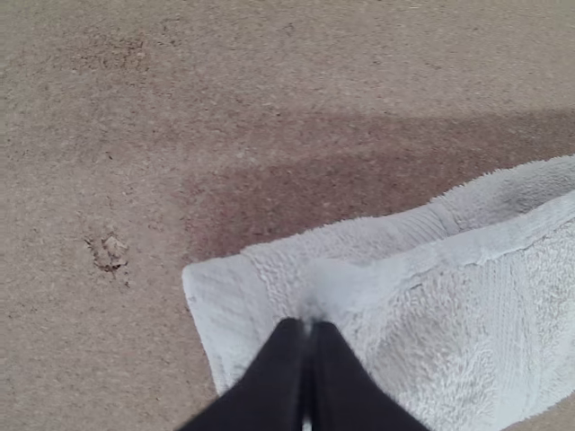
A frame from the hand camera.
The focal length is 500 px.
Looking at this photo, what's the depth of the point at (520, 110), in millimetres? Format: JSON
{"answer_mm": 199}
Is the point at (144, 322) at less than 320 mm from the camera? Format: JSON
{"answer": true}
Work out whether the point at (512, 52) or the point at (72, 309) is the more distant one. Format: JSON
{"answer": "point at (512, 52)"}
What is the distance between the camera and the point at (208, 95), in millimetres? Format: JSON
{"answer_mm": 164}
What distance is the point at (37, 69) from the camera at, in millimetres? Format: JSON
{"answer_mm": 148}
